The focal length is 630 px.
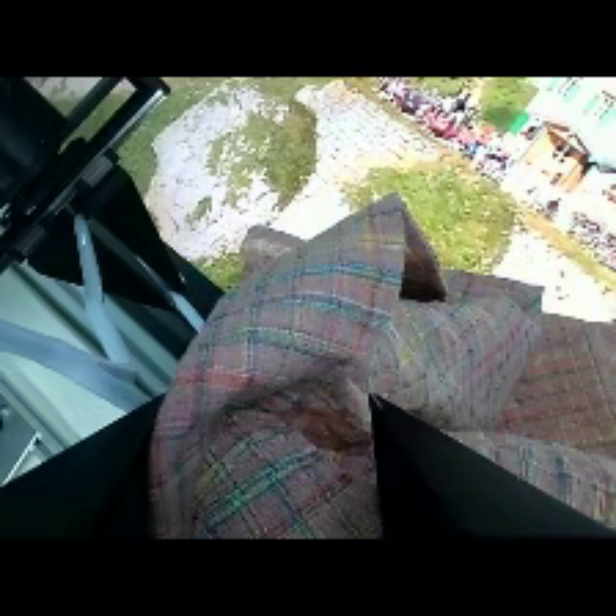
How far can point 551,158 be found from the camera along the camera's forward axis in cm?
42.2

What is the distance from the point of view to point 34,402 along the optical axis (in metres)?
0.580

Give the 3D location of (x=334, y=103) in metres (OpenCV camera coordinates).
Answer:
(0.052, -0.185, 0.490)

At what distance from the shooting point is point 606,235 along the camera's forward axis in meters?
0.407

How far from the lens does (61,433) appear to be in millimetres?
571

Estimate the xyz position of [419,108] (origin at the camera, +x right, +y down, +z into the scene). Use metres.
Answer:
(0.111, -0.170, 0.460)

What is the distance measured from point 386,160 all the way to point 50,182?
277mm

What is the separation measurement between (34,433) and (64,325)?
0.333ft

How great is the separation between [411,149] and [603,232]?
0.141 meters

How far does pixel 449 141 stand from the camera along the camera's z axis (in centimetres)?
45.0

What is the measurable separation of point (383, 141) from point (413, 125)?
2.4cm

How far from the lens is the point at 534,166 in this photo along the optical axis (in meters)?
0.425

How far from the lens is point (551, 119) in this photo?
0.426m

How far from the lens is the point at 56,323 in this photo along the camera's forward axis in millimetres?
583

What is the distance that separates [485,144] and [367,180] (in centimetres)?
8.6

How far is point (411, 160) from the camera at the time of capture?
0.461 m

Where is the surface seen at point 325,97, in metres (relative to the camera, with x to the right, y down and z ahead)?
(0.046, -0.191, 0.494)
